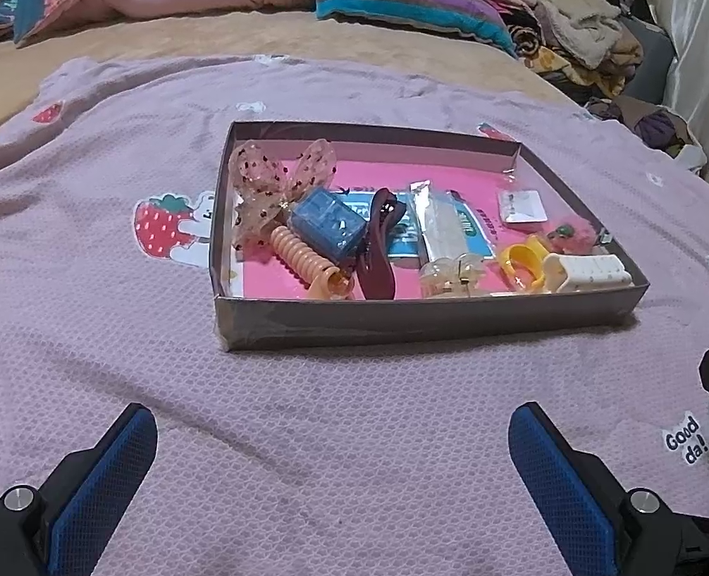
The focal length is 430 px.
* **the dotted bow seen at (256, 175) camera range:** 29.6 centimetres
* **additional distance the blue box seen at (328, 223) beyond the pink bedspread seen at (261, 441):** 8.1 centimetres
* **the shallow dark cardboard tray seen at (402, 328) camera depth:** 23.6 centimetres
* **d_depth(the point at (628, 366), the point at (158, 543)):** 11.7 centimetres
